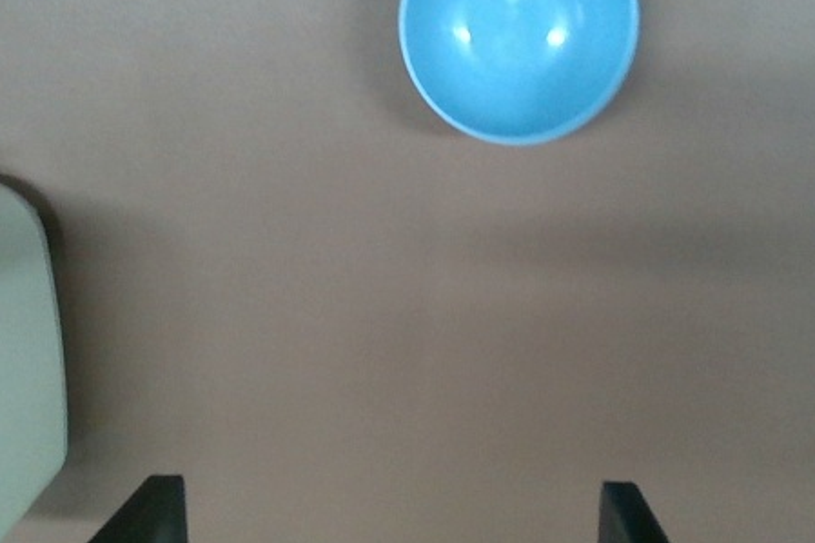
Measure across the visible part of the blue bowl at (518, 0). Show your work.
Physical size: about 13.8 cm
Edges: (400, 20), (638, 20)
Size in the image = 638 - 400 = 238 px
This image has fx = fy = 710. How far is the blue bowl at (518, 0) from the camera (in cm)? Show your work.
Depth = focal length * physical size / size in the image = 710 * 13.8 / 238 = 41.2 cm
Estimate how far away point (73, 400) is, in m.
0.542
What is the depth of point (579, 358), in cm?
52.7
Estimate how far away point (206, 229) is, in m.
0.497
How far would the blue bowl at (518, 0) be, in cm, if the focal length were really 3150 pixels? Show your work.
Depth = focal length * physical size / size in the image = 3150 * 13.8 / 238 = 182.6 cm
